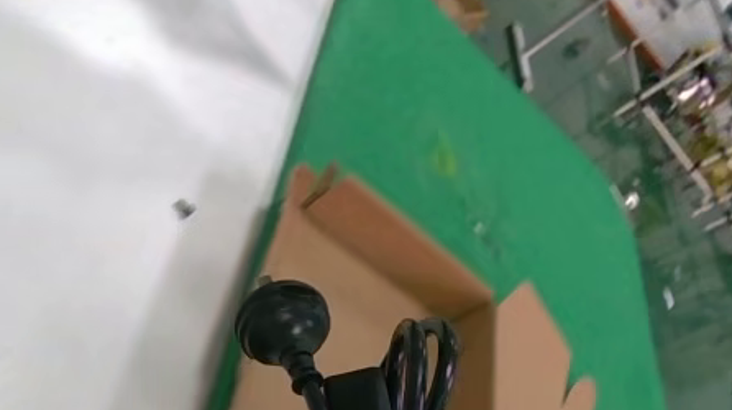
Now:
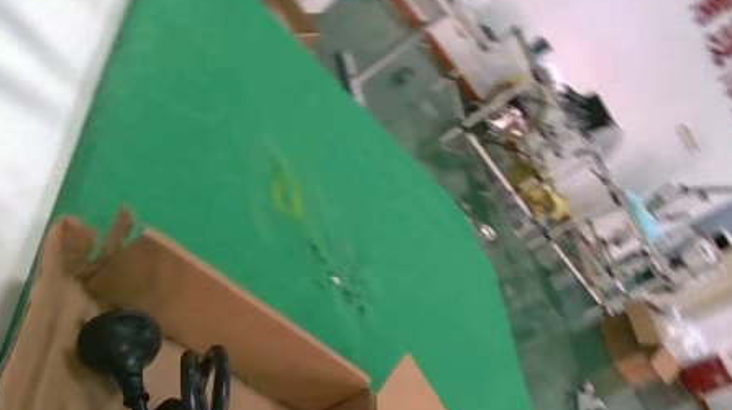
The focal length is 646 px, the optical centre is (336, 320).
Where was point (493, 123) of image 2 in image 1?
[674, 95]
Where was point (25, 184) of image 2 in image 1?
[268, 146]
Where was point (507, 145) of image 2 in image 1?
[690, 118]
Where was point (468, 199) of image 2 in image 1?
[641, 175]
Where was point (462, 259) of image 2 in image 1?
[600, 222]
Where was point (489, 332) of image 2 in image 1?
[620, 286]
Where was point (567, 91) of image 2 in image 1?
out of view
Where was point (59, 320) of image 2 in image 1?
[290, 231]
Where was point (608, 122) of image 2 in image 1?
out of view
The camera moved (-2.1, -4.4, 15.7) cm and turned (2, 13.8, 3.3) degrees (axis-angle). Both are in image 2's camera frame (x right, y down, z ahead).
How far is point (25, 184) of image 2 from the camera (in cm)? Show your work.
In image 1: (268, 146)
Lens distortion: small
With the camera's turn undone = (268, 146) rotated by (-2, -13.8, -3.3) degrees = (95, 170)
Parallax in x = 95 − 25 = 70 px
Pixels from centre = 95 − 336 = -241 px
Depth = (focal length × move right − pixels from centre × move ahead) ÷ parallax = (646 × (-2.1) − (-241) × 15.7) ÷ 70 = (-1356.6 − (-3783.7)) ÷ 70 = 2427.1 ÷ 70 = 34.7 cm
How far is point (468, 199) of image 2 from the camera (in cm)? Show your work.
In image 1: (641, 175)
Lens distortion: small
With the camera's turn undone = (641, 175) rotated by (-2, -13.8, -3.3) degrees = (459, 197)
Parallax in x = 459 − 468 = -9 px, too small to triangulate
Estimated depth ≈ 403.8 cm
